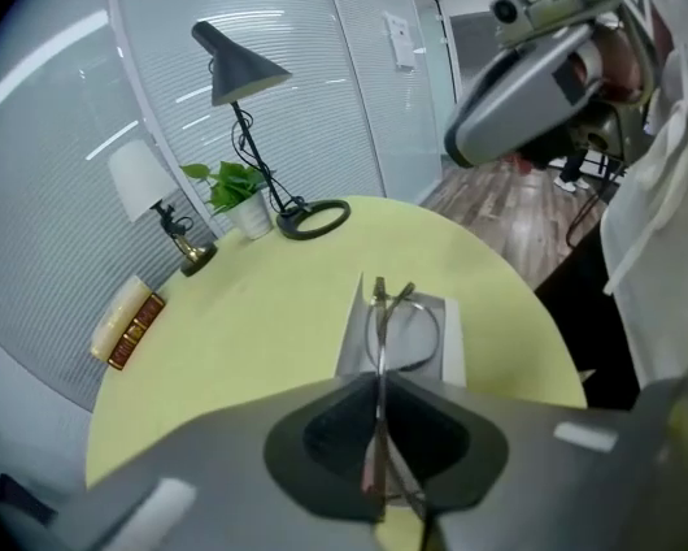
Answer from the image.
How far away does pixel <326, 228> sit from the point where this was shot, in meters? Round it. The depth is 0.37 m.
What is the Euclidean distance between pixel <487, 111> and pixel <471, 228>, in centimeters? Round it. Approximately 147 cm.
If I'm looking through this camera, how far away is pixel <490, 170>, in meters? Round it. 1.78 m, roughly.
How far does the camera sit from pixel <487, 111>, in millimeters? About 57 mm.
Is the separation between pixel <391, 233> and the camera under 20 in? Yes
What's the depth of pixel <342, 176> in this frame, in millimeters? Depth: 1101 mm.
